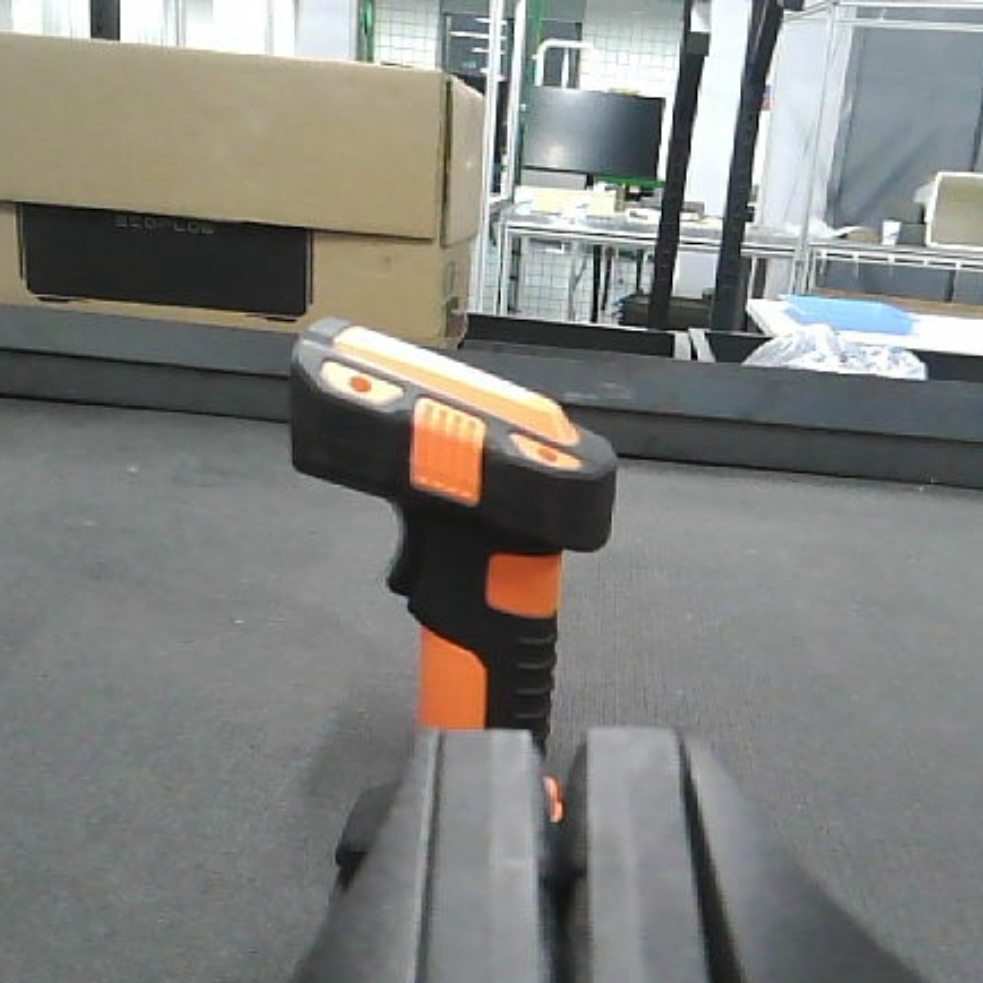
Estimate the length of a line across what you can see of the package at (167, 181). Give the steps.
Physical size ≈ 21.3 cm
Opposite edges: (155, 315), (180, 51)
Apparent size = √((180 - 155)² + (315 - 51)²) = 265 px
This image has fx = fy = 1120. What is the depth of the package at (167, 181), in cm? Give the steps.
Depth = focal length · physical size / apparent size = 1120 · 21.3 / 265 = 90.0 cm
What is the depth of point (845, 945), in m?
0.082
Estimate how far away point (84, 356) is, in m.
0.947
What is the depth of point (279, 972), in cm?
34.0
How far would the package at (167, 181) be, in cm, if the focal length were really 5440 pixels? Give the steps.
Depth = focal length · physical size / apparent size = 5440 · 21.3 / 265 = 437.3 cm
